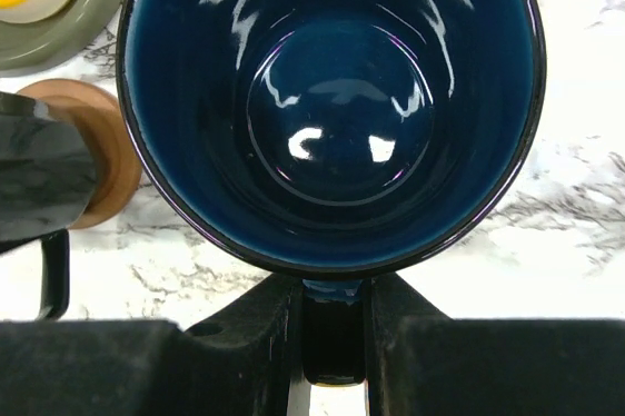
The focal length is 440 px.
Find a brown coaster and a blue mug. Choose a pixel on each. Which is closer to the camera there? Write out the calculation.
Brown coaster: pixel (81, 104), depth ≈ 25.5 cm
Blue mug: pixel (330, 80), depth ≈ 14.0 cm
Compare the depths: 14.0 < 25.5
Closer to the camera: blue mug
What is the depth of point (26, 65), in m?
0.251
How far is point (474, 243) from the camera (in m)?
0.274
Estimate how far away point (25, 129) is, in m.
0.187
